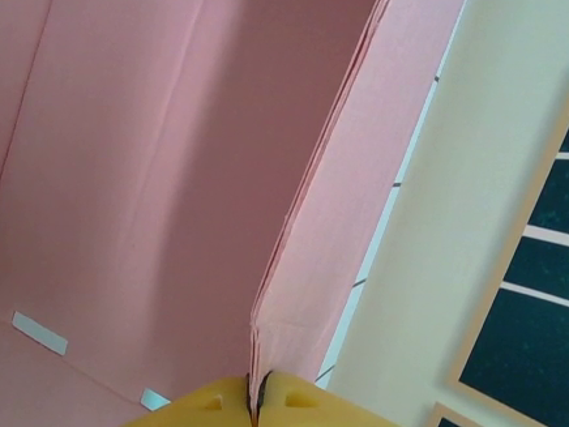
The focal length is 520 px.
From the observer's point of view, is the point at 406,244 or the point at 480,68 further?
the point at 406,244

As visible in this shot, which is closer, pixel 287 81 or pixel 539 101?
pixel 287 81

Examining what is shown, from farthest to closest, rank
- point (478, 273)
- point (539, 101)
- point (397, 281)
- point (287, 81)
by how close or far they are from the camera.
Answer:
point (397, 281)
point (478, 273)
point (539, 101)
point (287, 81)

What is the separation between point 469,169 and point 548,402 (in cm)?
22.8

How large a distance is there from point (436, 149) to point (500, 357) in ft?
0.683

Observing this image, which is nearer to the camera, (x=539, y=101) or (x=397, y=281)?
(x=539, y=101)

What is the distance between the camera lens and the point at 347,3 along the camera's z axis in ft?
0.376

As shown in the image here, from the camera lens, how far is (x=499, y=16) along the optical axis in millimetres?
485

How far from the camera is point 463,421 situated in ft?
1.729

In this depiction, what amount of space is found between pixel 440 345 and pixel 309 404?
489 millimetres

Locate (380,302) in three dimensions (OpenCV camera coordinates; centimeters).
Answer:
(10.1, 9.4, 55.5)

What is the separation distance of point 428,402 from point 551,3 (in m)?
0.395

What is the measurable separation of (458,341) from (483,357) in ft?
0.085

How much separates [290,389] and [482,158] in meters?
0.465

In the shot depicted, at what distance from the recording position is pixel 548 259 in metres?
0.484

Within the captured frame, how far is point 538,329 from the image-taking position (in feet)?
1.612

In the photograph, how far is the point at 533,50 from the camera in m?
0.476

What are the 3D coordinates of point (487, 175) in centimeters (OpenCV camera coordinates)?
(19.0, -3.6, 50.1)

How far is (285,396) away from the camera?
82 millimetres

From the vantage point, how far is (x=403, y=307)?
545 mm

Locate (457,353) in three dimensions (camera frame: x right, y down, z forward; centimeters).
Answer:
(17.1, 13.9, 52.5)

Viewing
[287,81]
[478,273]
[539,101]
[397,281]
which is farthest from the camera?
[397,281]

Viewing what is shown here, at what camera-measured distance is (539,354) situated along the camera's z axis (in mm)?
492
